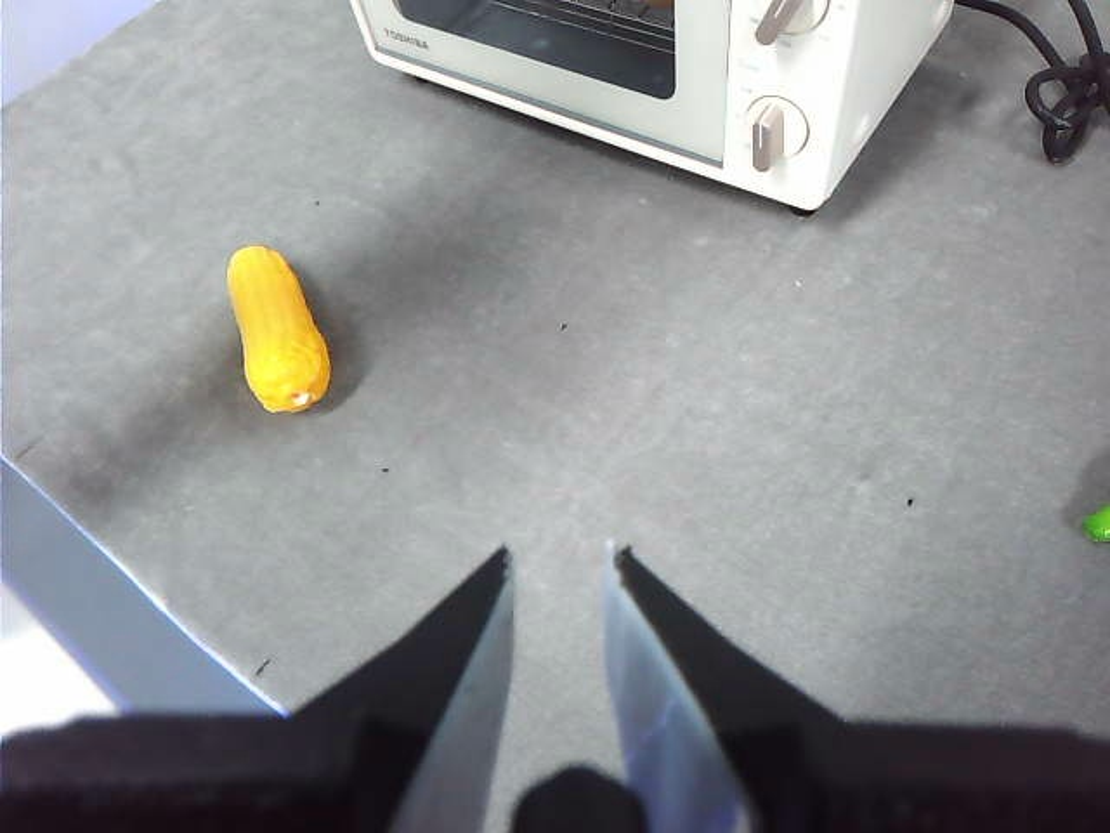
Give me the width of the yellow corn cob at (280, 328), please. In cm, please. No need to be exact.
4 cm.
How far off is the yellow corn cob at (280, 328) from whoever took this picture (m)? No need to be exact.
0.45 m.
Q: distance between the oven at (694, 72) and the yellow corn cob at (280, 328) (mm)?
273 mm.
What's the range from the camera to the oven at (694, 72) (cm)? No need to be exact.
43 cm.
